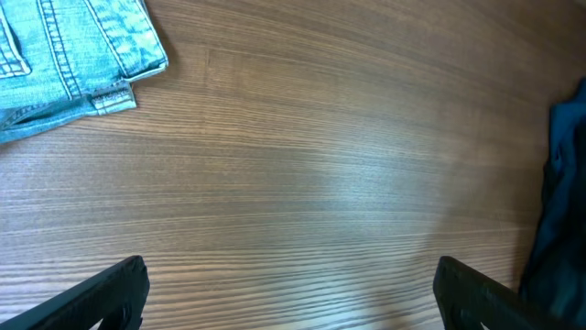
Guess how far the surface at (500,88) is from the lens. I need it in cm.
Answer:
55.2
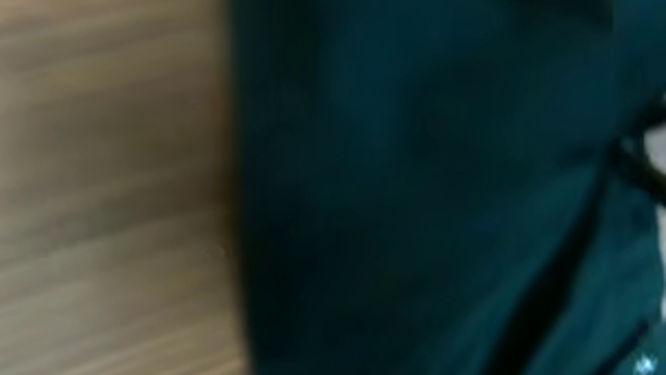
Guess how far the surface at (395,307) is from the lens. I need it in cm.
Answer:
32.8
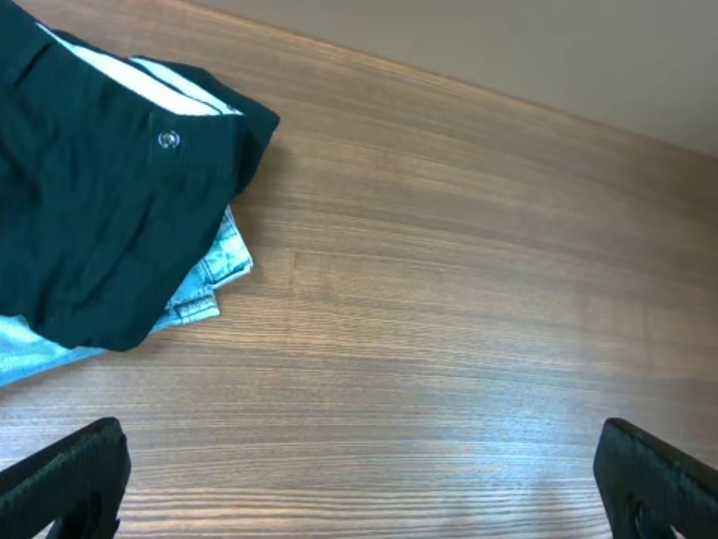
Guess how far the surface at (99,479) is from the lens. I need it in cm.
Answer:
8.6
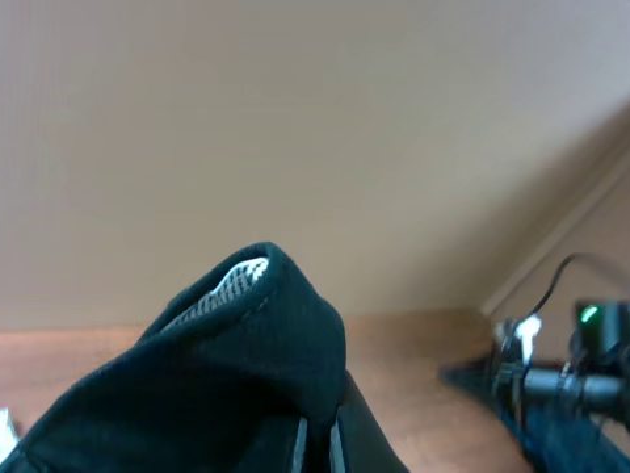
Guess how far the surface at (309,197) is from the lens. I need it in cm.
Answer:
67.8
